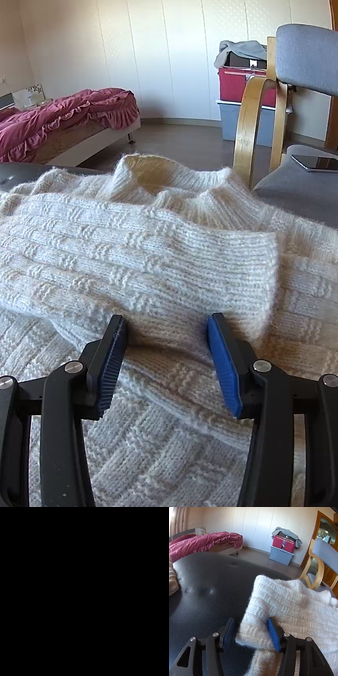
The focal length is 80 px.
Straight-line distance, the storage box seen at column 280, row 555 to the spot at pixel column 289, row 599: 1836 mm.
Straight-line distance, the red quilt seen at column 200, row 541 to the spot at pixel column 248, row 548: 1752 mm.
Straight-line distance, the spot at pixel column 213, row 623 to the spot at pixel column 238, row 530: 2579 mm.
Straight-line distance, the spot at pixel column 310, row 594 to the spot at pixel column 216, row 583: 247 mm.
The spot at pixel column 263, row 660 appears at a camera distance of 77 mm.
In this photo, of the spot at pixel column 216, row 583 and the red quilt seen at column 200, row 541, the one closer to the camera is the spot at pixel column 216, row 583.
